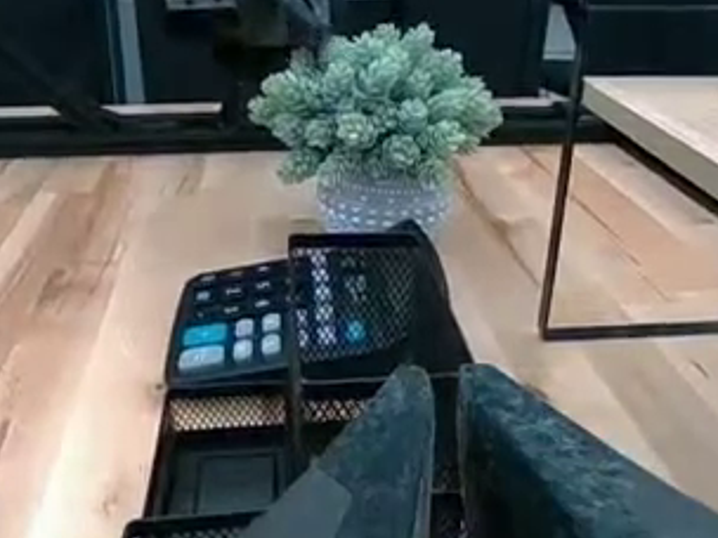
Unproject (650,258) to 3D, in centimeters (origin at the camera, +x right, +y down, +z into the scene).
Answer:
(20.2, -0.7, 52.4)

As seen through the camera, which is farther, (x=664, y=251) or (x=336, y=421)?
(x=664, y=251)

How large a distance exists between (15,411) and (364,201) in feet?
0.77

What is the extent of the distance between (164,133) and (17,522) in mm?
490

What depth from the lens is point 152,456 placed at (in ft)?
1.11

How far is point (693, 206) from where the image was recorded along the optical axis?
0.61 meters

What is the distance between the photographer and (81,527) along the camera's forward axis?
0.30m

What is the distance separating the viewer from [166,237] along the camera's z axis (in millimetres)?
549

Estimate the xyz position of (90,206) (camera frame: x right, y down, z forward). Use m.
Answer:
(-0.210, -0.049, 0.599)

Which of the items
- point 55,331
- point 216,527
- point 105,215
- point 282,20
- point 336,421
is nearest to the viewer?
point 216,527

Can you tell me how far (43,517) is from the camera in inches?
11.99

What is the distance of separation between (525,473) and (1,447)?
32.7 cm

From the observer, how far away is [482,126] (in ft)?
1.59

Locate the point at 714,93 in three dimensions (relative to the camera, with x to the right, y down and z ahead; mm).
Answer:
(161, -80, 340)

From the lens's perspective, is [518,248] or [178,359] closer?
[178,359]

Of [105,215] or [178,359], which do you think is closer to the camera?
[178,359]

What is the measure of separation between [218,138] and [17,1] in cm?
55.7

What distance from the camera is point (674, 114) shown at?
30.6cm

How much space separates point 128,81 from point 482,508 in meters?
1.13

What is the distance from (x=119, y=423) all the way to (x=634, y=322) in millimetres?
292

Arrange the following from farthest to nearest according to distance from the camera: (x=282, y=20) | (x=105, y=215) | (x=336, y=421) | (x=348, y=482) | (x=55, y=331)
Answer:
(x=105, y=215)
(x=282, y=20)
(x=55, y=331)
(x=336, y=421)
(x=348, y=482)

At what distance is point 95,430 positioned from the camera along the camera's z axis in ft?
1.16

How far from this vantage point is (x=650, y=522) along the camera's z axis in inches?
2.43
